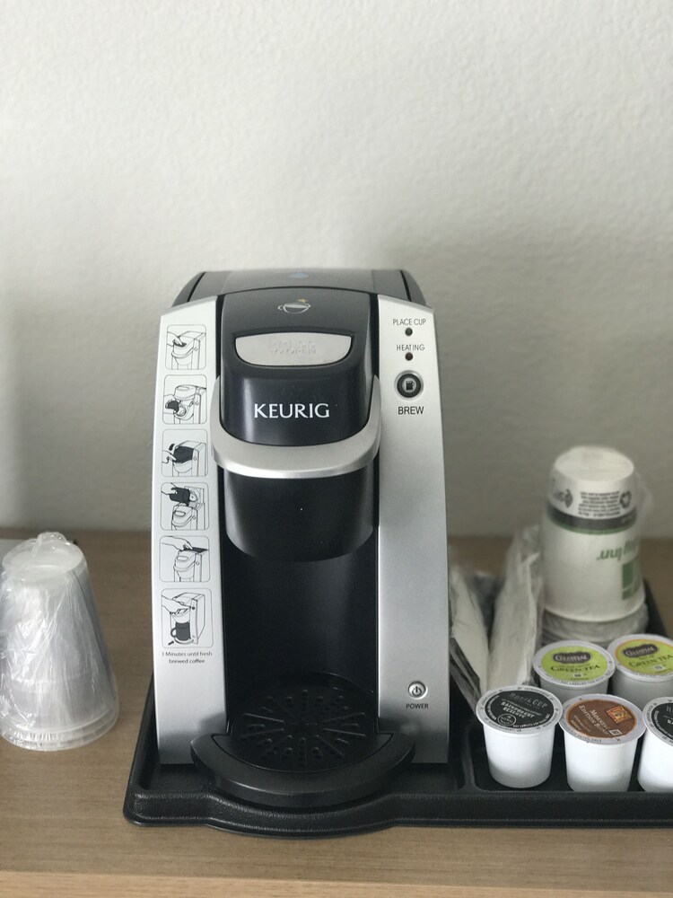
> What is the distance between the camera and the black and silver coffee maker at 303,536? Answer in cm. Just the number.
80.2
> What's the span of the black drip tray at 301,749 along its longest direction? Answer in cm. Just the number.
12.7
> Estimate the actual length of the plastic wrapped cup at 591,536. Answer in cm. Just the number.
11.8
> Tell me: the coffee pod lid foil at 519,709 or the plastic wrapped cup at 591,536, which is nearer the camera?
coffee pod lid foil
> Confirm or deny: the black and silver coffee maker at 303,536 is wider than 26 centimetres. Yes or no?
no
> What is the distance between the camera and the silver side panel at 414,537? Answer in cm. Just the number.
87.0
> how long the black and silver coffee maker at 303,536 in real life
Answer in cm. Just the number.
30.7
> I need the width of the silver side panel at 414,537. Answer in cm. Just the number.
3.5
